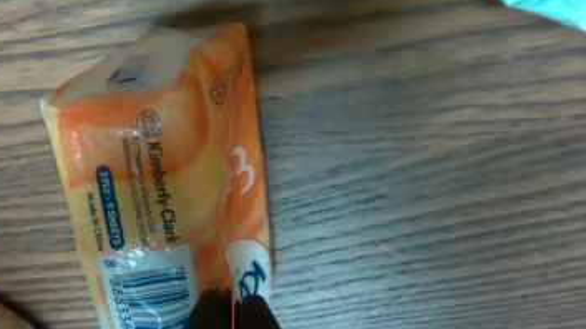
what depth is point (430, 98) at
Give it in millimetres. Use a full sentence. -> The depth of point (430, 98) is 131 millimetres.
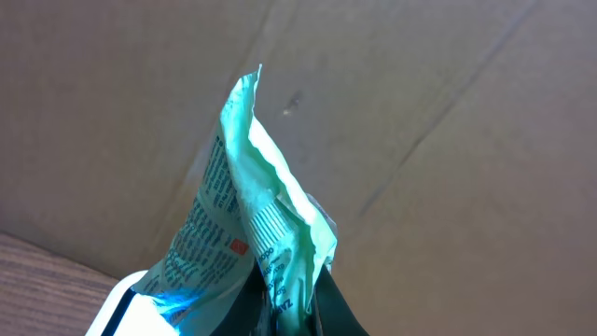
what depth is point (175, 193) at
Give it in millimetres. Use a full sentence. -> The depth of point (175, 193) is 262 millimetres.
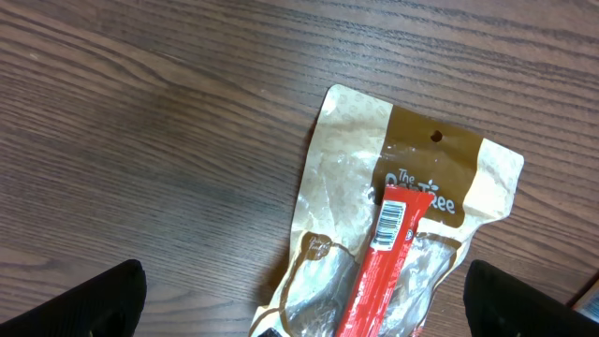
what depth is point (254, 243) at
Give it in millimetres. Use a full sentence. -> The depth of point (254, 243) is 227 millimetres.
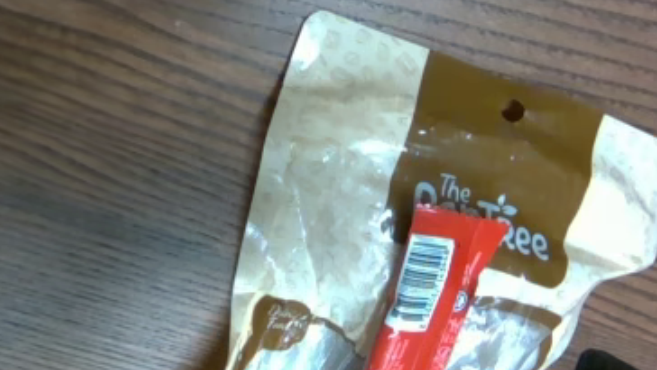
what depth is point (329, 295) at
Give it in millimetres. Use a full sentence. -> The depth of point (329, 295) is 209 millimetres.
